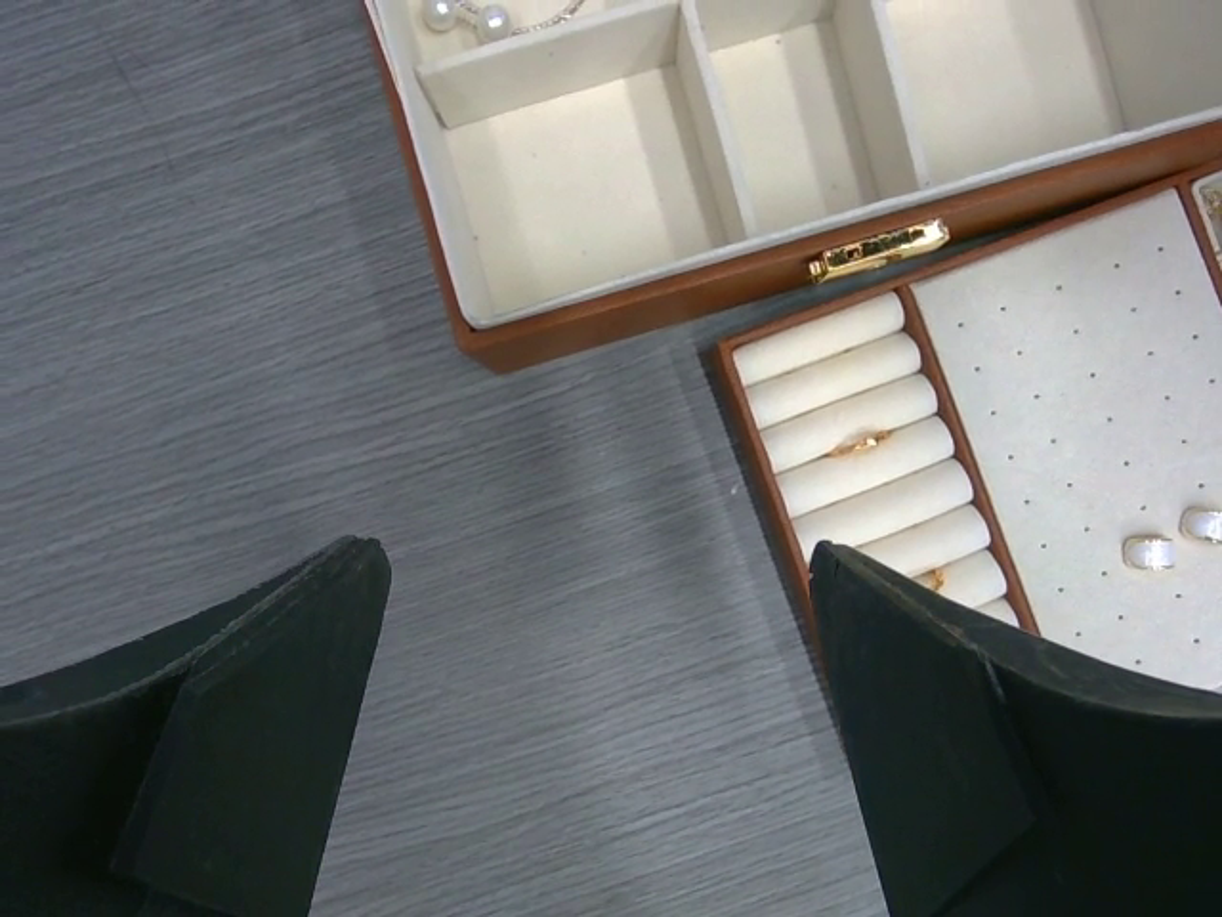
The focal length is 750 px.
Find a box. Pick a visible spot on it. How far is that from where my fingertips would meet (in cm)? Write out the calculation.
Where the fingertips would meet: at (595, 554), depth ≈ 14.9 cm
Box: at (638, 167), depth ≈ 24.9 cm
Forward = object depth - fingertip depth = 24.9 - 14.9 = 10.0 cm
Right of the fingertips ≈ 1.2 cm
Down from the fingertips ≈ -11.7 cm
Distance = √(forward² + right² + down²) = √(10.0² + 1.2² + (-11.7)²) = 15.4 cm
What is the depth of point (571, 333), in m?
0.213
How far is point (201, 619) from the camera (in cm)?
9.9
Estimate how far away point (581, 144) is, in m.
0.250
